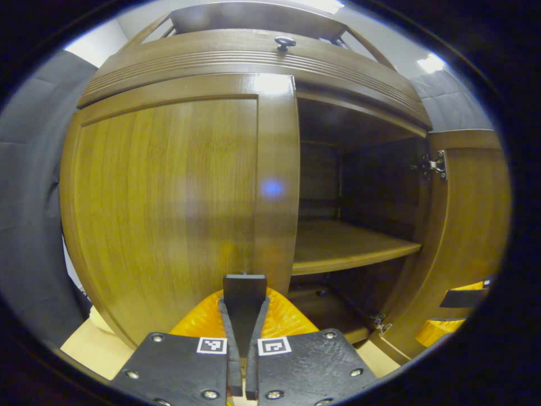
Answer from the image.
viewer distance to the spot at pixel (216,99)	14.0 centimetres
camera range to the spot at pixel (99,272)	13.3 centimetres
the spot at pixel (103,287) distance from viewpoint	13.5 centimetres
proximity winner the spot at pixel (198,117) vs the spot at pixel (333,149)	the spot at pixel (198,117)
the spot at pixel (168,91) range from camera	12.7 centimetres
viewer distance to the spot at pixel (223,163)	14.8 centimetres
